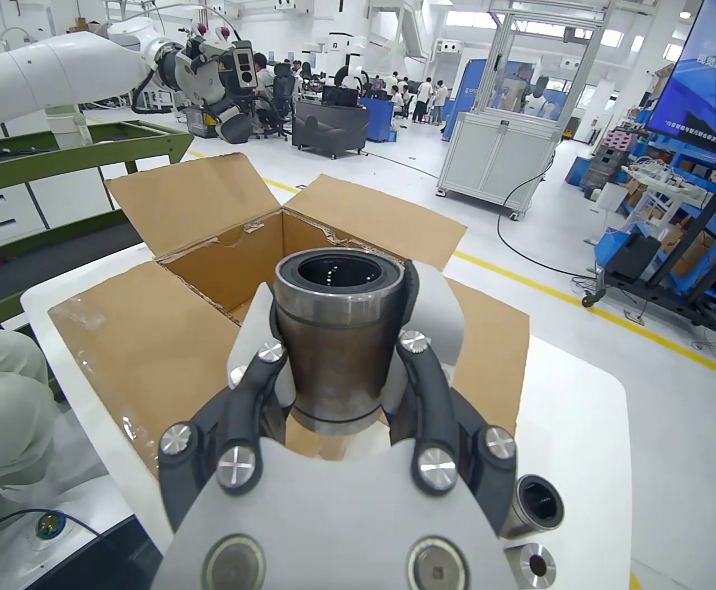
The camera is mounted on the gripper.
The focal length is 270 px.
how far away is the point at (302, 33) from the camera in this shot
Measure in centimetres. About 512.5 cm from the camera.
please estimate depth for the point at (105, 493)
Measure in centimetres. Around 46.3 cm.
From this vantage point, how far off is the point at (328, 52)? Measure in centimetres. I'd say 393.3 cm.
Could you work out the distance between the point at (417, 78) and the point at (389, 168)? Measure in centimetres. I get 332.1 cm.
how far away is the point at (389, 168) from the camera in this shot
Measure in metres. Somewhere near 3.769 m.
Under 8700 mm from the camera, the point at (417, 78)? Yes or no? yes
